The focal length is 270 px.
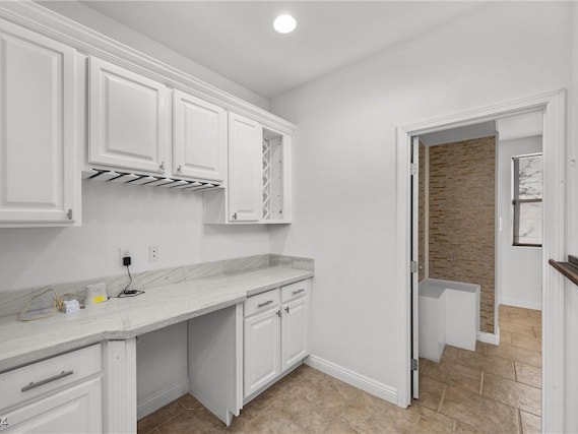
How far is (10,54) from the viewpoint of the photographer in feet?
3.77

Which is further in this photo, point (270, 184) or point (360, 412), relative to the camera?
point (270, 184)

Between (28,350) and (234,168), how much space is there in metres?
1.65

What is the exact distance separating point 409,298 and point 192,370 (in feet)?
6.05

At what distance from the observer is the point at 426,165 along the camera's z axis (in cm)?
357

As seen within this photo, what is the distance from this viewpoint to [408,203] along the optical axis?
84.1 inches

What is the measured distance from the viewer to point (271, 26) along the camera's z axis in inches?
76.0

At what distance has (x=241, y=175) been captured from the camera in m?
2.30

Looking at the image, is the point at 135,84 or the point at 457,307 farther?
the point at 457,307

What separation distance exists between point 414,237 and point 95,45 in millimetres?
2478

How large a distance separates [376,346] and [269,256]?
134 centimetres

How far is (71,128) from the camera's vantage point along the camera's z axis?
1.33m

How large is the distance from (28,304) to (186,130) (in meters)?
1.38

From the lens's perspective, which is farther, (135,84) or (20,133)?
(135,84)

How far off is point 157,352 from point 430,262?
3.41 meters

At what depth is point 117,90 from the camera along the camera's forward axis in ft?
4.96

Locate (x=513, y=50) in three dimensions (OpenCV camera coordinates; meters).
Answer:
(1.38, -1.03, 1.73)

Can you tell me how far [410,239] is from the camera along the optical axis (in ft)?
7.15

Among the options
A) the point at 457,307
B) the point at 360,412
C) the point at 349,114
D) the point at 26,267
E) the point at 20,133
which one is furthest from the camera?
the point at 457,307

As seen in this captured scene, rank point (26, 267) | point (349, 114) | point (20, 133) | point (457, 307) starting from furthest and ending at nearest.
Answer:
point (457, 307) → point (349, 114) → point (26, 267) → point (20, 133)

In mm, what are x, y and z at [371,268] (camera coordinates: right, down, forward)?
(683, 436, 2290)

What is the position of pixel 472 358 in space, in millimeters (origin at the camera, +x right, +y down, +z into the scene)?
(1872, 1448, 2850)

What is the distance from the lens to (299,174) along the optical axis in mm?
2765
